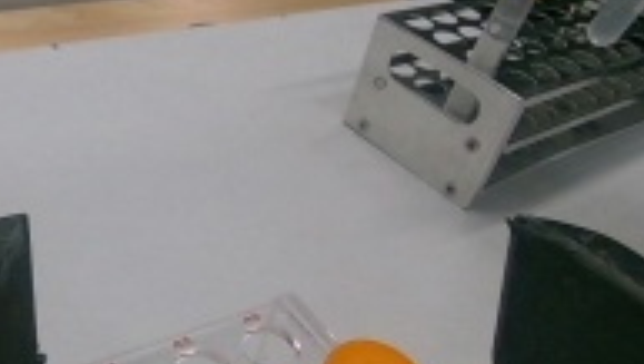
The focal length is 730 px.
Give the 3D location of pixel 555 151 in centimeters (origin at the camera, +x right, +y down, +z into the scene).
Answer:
(14.1, -1.7, 48.3)

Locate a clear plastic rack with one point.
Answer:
(245,342)

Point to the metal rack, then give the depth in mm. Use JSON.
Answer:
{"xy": [452, 145], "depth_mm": 430}

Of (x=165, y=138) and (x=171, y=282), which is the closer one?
(x=171, y=282)

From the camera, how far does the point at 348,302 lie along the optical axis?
345 mm

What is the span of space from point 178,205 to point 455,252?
0.148 meters

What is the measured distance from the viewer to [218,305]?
12.54 inches

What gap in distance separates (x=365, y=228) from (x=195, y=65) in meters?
0.184

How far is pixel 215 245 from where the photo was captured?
352mm

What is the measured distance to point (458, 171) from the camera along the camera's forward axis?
0.431m

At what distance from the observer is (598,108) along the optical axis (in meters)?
0.490

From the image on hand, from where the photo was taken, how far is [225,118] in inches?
17.79

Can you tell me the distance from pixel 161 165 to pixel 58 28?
21.4cm

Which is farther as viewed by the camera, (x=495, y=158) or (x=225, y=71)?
(x=225, y=71)

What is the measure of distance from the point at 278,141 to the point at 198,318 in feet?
0.532

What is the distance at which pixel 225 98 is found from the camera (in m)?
0.472

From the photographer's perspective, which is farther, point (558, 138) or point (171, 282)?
point (558, 138)

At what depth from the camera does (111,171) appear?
378mm

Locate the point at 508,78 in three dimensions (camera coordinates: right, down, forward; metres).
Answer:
(0.096, -0.054, 0.415)
